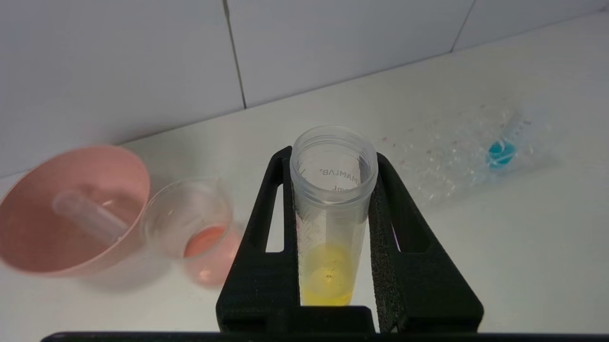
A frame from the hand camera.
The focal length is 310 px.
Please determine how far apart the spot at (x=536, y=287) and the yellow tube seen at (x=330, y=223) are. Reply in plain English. As the crow flies, the spot at (x=536, y=287) to the yellow tube seen at (x=330, y=223) is 36.0 centimeters.
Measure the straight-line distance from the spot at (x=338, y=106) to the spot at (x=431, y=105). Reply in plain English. The distance of the spot at (x=338, y=106) from the spot at (x=431, y=105) is about 15.2 centimeters.
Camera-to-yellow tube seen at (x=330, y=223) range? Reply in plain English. The estimated depth of the yellow tube seen at (x=330, y=223) from the camera is 11.3 centimeters.
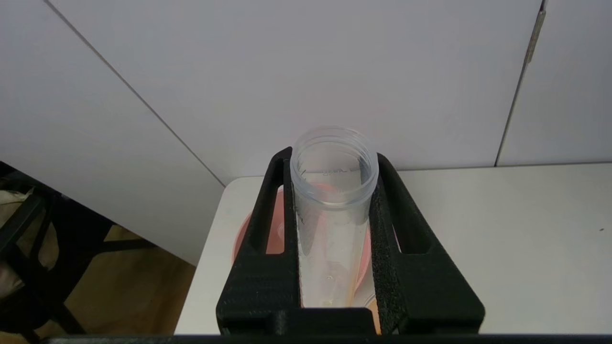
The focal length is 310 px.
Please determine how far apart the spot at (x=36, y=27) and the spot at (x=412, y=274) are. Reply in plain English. As the crow flies, the spot at (x=36, y=27) to the spot at (x=412, y=274) is 40.6 centimeters.
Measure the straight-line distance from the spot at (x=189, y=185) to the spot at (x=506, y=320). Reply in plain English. The distance of the spot at (x=189, y=185) from the spot at (x=506, y=320) is about 47.8 centimeters.
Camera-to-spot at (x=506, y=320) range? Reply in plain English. The estimated depth of the spot at (x=506, y=320) from the camera is 29.2 centimeters.
